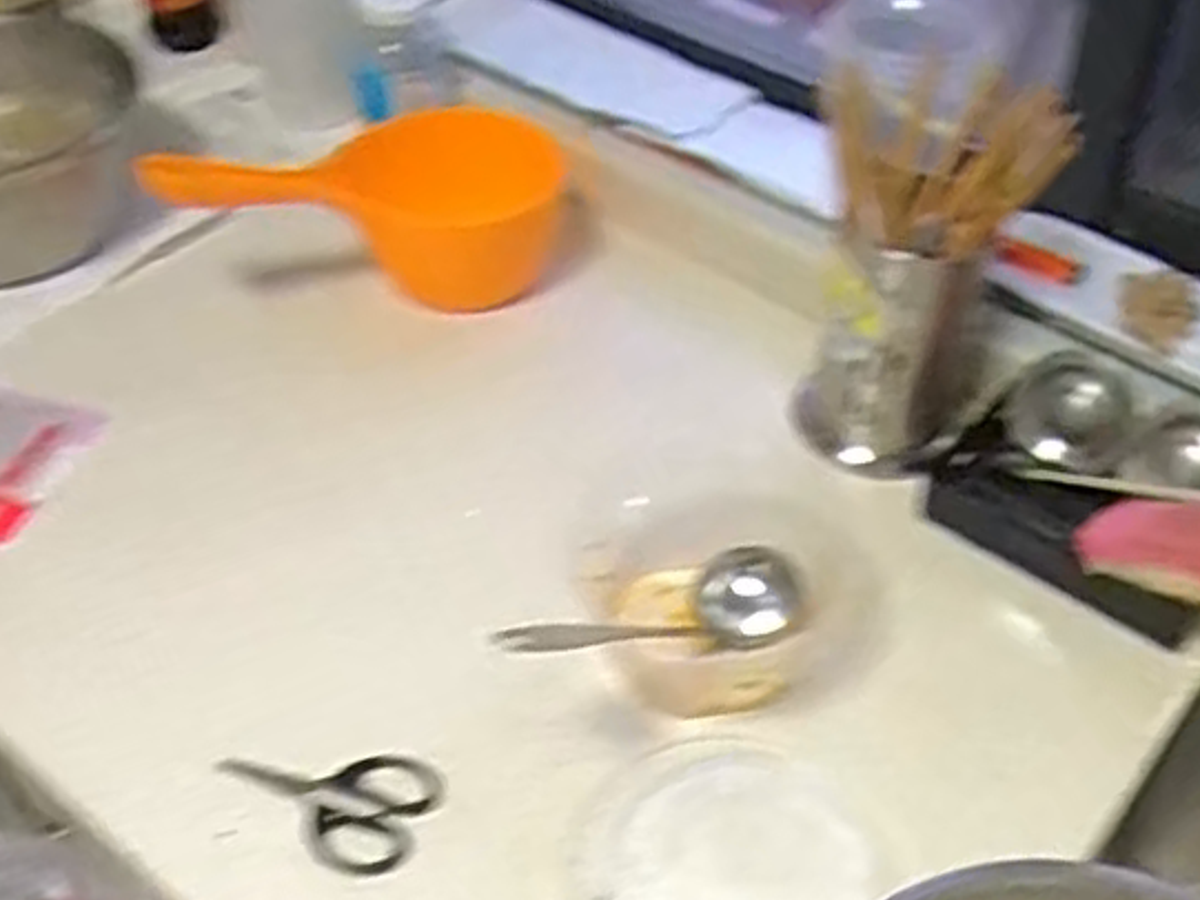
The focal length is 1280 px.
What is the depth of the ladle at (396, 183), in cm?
92.0
